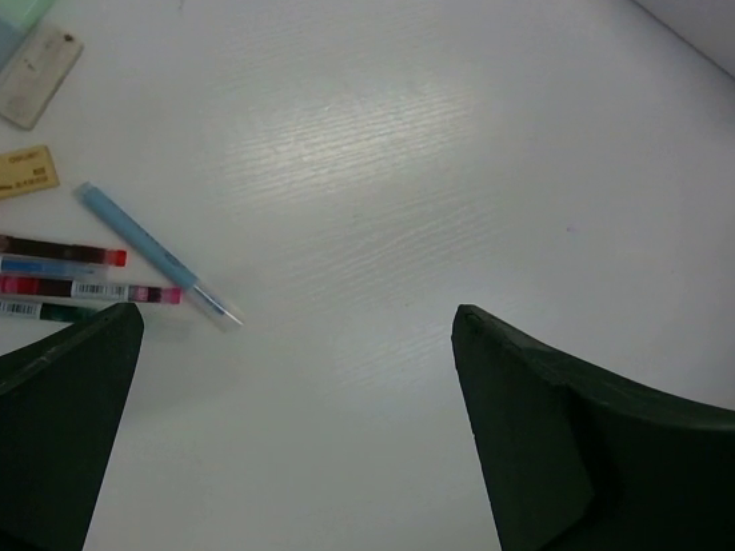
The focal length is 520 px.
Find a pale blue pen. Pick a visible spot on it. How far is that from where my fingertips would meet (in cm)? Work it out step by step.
Where the fingertips would meet: pixel (293, 313), depth: about 14.9 cm
Pale blue pen: pixel (214, 306), depth: about 30.9 cm
Forward = object depth - fingertip depth = 30.9 - 14.9 = 16.0 cm
Right of the fingertips: about -5.4 cm
Down from the fingertips: about 1.3 cm
Distance = sqrt(forward^2 + right^2 + down^2) = sqrt(16.0^2 + (-5.4)^2 + 1.3^2) = 16.9 cm
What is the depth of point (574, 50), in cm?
35.9
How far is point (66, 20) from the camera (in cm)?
27.2
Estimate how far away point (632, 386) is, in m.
0.09
